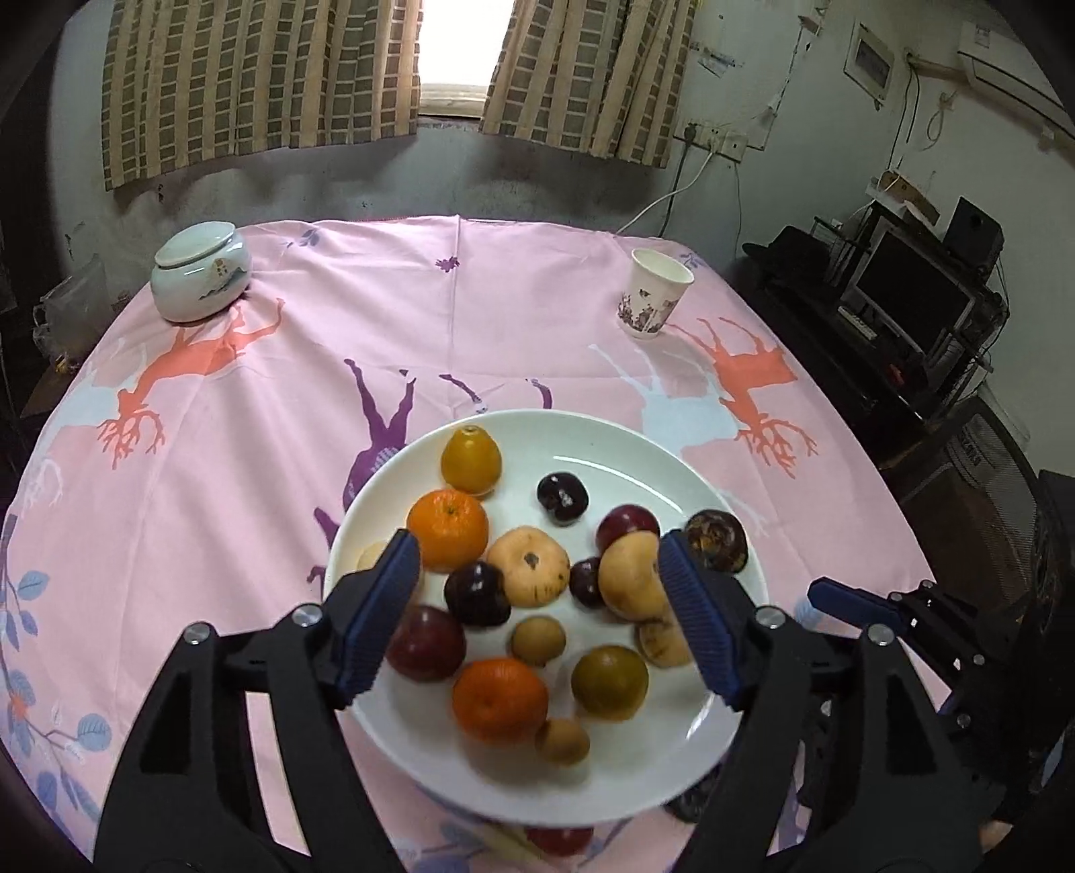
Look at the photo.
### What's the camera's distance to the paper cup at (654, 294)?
That's 39.6 centimetres.

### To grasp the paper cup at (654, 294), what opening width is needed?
5.8 centimetres wide.

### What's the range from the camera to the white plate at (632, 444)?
That's 28.9 centimetres.

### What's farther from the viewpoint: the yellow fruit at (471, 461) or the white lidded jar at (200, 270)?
The farther one is the white lidded jar.

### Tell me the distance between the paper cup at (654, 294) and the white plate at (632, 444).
~19.0 centimetres

